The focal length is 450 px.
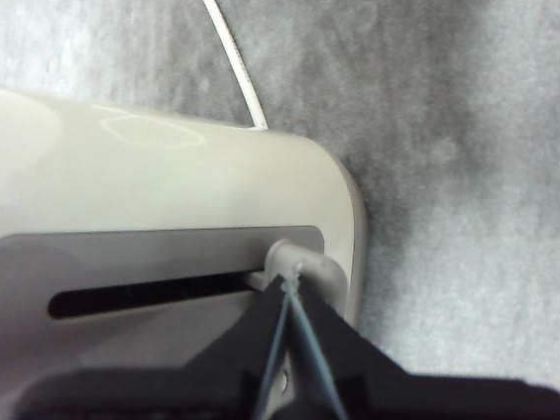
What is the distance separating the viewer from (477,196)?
171 millimetres

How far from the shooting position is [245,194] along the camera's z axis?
5.83 inches

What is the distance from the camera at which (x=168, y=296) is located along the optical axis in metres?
0.134

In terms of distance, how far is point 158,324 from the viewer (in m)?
0.125

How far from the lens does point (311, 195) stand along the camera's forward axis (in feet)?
0.552

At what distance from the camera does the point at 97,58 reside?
0.461 m

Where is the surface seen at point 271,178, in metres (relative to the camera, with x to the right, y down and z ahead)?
(-0.003, -0.011, 0.160)

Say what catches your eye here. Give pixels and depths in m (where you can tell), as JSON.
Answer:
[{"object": "lever", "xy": [294, 257], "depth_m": 0.139}, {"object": "white power cord", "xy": [225, 41]}]

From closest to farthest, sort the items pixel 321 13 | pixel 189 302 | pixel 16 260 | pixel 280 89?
pixel 16 260, pixel 189 302, pixel 321 13, pixel 280 89

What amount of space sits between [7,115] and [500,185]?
159 millimetres

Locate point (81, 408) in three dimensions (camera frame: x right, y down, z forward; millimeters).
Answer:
(-23, 23, 54)

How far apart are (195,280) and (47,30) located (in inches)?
22.57

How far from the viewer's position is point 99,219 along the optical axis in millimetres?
112

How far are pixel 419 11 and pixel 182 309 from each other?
15.5 cm

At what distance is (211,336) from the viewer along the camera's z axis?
13.8cm

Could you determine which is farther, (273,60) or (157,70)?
(157,70)

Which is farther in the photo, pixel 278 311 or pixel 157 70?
pixel 157 70

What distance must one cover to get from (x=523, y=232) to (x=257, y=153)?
10.1cm
